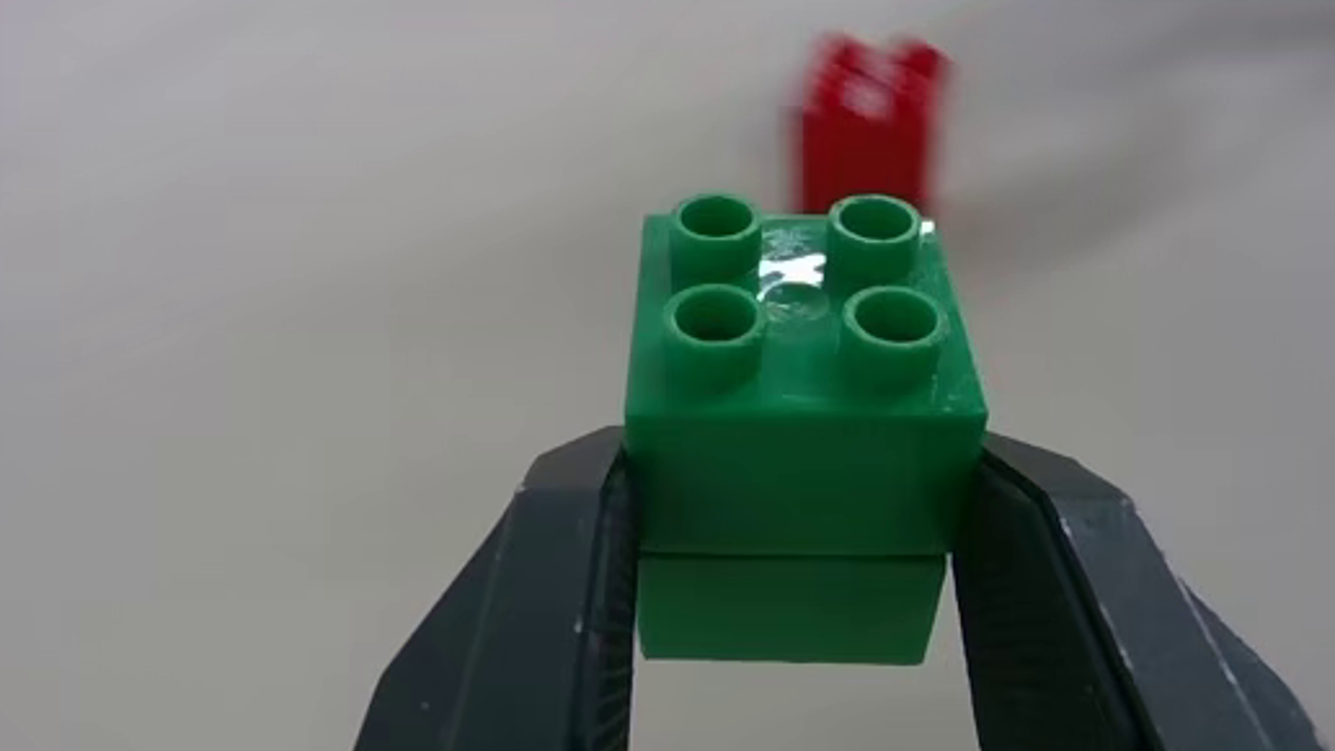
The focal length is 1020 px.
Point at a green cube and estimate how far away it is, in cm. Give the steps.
Position in the image: (804, 419)
Edges: (631, 376), (977, 376)
Apparent size = 977 − 631 = 346 px
Real size ≈ 3.1 cm
Distance = focal length × real size / apparent size = 1020 × 3.1 / 346 = 9.1 cm
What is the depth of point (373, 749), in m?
0.063
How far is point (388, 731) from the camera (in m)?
0.064
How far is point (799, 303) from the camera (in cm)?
10.1
